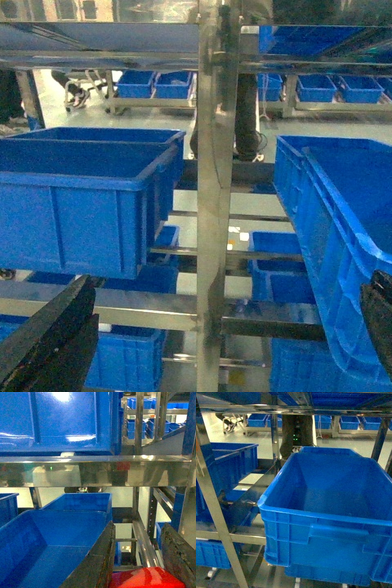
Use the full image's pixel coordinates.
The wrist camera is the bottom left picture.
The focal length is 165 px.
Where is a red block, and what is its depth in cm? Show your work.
Position in the image: (146, 578)
Edge pixels: (111, 577), (175, 577)
Span in pixels = 175 − 111 = 64 px
Actual span ≈ 2.9 cm
Distance = focal length × actual span ÷ span in pixels = 165 × 2.9 ÷ 64 = 7.5 cm
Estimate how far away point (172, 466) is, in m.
0.227
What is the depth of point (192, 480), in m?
0.236
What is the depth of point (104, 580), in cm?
6.7
